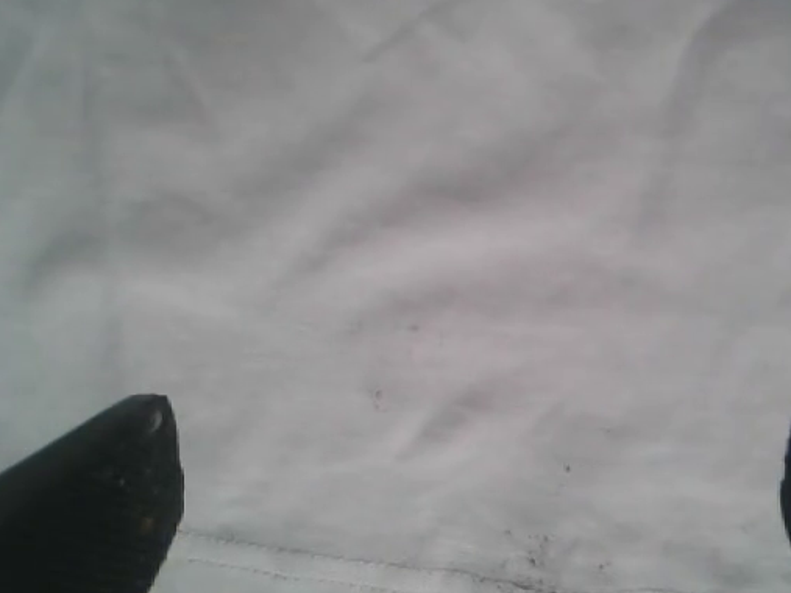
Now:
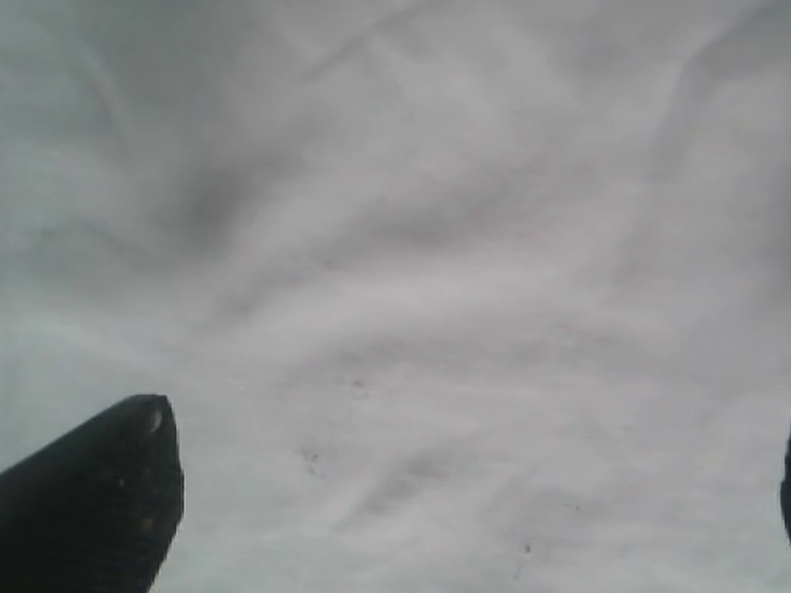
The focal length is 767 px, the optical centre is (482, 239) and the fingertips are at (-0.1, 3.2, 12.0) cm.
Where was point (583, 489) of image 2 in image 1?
[612, 414]
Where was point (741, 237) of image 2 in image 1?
[742, 187]
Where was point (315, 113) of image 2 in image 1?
[371, 91]
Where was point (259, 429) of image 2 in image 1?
[329, 372]
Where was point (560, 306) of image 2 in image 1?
[586, 252]
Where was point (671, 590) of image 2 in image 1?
[694, 501]
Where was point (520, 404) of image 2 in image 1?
[554, 340]
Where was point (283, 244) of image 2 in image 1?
[345, 207]
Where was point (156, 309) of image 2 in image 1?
[237, 269]
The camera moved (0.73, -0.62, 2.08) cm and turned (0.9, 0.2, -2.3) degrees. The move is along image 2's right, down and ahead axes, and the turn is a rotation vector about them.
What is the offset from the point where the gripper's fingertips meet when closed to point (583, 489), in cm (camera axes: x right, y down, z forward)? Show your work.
Same point in image 1: (612, 414)
Lens distortion: small
With the camera's turn undone = (612, 414) rotated by (-0.9, -0.2, 2.3) degrees = (602, 432)
Disparity in y = 432 - 489 = -57 px
Pixels from centre = 432 - 239 = 193 px
Depth = (focal length * move down - pixels from centre * move ahead) / disparity = (767 * (-0.62) - 193 * 2.08) / (-57) = (-475.54 - 401.44) / (-57) = -876.98 / (-57) = 15.4 cm
Right of the camera = (x - centre x) * depth / focal length = (583 - 482) * 15.4 / 767 = 2.0 cm
Down from the camera = (y - centre y) * depth / focal length = (489 - 239) * 15.4 / 767 = 5.0 cm
Offset = (right, down, depth) - fingertips = (2.0, 5.0, 15.4) - (-0.1, 3.2, 12.0) = (2.1, 1.8, 3.4) cm
Between the fingers? no
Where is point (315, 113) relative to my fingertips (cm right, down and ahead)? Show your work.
Same point in image 1: (371, 91)
Lens distortion: small
With the camera's turn undone = (371, 91) rotated by (-0.9, -0.2, 2.3) degrees = (374, 99)
Disparity in x = 374 - 315 = 59 px
Pixels from centre = 374 - 482 = -108 px
Depth = (focal length * move right - pixels from centre * move ahead) / disparity = (767 * 0.73 - (-108) * 2.08) / 59 = (559.91 - (-224.64)) / 59 = 784.55 / 59 = 13.3 cm
Right of the camera = (x - centre x) * depth / focal length = (315 - 482) * 13.3 / 767 = -2.9 cm
Down from the camera = (y - centre y) * depth / focal length = (113 - 239) * 13.3 / 767 = -2.2 cm
Offset = (right, down, depth) - fingertips = (-2.9, -2.2, 13.3) - (-0.1, 3.2, 12.0) = (-2.8, -5.4, 1.3) cm
Between the fingers? no
